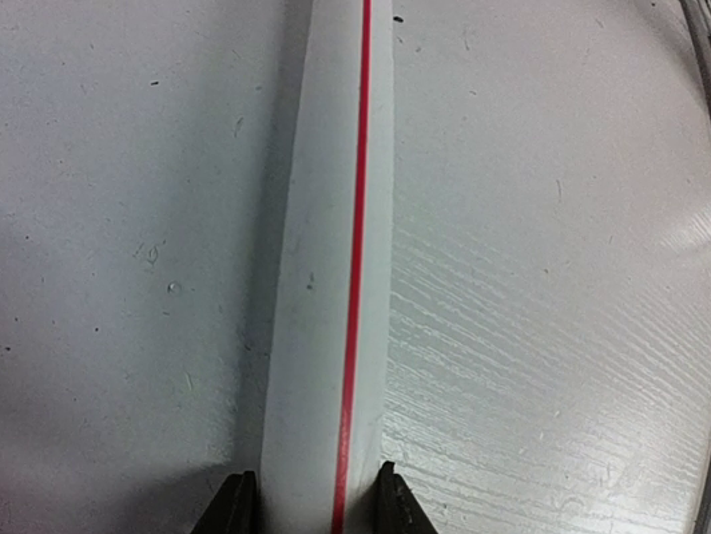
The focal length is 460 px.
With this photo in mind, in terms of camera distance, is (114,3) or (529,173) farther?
(529,173)

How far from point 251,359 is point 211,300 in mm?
16

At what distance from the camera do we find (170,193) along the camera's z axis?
10.2 cm

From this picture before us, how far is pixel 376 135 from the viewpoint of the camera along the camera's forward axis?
129 mm

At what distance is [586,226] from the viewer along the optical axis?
15.8 cm

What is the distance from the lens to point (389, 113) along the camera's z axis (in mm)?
133

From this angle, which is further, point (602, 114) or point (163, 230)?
point (602, 114)

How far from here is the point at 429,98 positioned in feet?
0.465

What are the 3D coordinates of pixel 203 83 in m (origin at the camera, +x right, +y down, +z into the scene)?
(-0.041, -0.050, 0.112)

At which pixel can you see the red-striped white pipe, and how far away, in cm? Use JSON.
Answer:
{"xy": [329, 281], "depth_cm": 10.6}

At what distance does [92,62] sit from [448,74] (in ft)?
0.378

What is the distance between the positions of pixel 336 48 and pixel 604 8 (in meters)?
0.215

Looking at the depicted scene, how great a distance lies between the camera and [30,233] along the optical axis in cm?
8.6

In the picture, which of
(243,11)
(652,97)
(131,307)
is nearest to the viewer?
(131,307)

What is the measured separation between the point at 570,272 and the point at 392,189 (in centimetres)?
7.2

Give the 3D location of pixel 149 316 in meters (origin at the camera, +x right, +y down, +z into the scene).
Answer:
(-0.046, 0.011, 0.094)

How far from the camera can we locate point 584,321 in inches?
5.75

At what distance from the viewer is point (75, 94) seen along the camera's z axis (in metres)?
0.097
